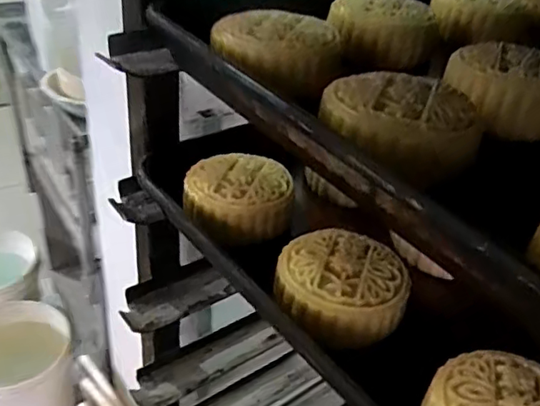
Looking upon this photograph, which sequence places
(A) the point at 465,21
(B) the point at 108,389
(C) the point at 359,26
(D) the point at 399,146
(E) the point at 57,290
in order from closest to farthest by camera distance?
1. (D) the point at 399,146
2. (C) the point at 359,26
3. (A) the point at 465,21
4. (B) the point at 108,389
5. (E) the point at 57,290

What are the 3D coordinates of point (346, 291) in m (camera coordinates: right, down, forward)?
(0.037, 0.042, 0.276)

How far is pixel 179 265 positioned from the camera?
17.61 inches

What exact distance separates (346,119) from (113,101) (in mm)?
838

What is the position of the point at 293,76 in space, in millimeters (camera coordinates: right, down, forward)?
(12, -61, 276)

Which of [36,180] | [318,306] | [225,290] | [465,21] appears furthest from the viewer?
[36,180]

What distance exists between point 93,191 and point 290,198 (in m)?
0.852

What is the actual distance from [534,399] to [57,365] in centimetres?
123.3

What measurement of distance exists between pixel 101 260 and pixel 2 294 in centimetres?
37.8

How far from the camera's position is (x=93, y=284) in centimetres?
122.3

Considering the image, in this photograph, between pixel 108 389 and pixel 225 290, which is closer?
pixel 225 290

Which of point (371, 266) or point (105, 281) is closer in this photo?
point (371, 266)

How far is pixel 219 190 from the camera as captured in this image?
0.334 m

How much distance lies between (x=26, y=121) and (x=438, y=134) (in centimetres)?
143.5

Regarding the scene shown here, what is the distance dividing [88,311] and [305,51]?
154.0 centimetres

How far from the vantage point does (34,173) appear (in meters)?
1.513

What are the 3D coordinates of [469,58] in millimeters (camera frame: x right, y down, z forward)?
(102, -73, 292)

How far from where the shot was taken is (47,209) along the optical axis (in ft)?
5.544

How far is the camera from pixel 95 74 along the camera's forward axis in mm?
964

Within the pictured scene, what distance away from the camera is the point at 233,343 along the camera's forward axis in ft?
1.721

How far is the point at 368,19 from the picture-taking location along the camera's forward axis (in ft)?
1.107

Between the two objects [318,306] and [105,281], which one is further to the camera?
[105,281]

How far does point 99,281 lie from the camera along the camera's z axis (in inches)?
47.22
